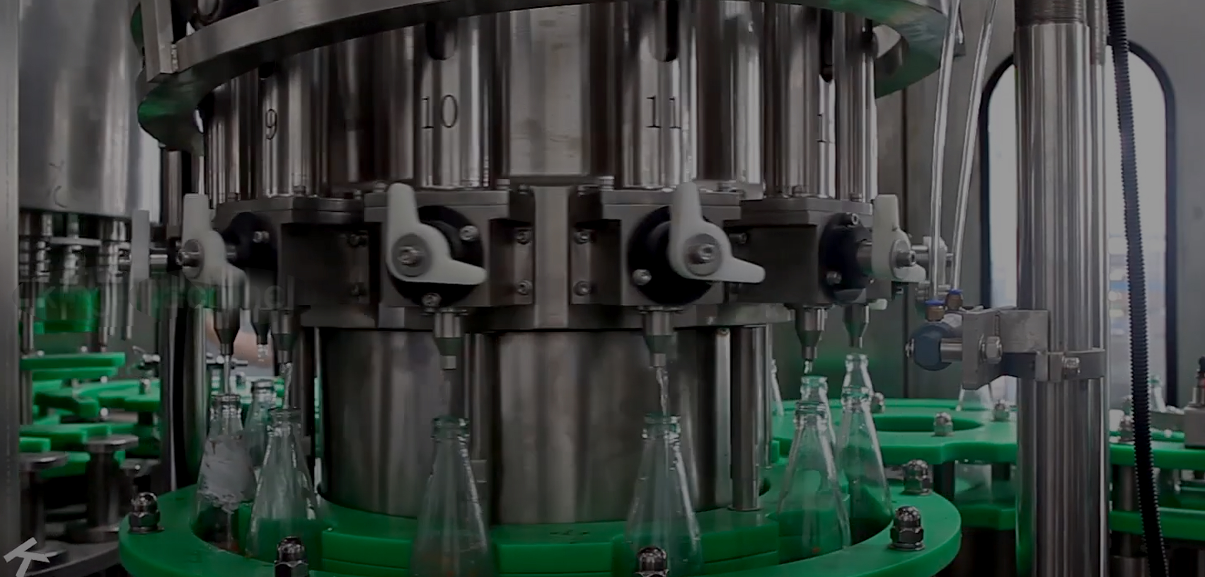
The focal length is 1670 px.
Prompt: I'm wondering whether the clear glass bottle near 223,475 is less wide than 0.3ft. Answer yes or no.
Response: yes

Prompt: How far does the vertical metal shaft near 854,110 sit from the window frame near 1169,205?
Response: 7.3ft

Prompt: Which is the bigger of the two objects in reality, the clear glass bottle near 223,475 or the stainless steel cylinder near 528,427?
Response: the stainless steel cylinder

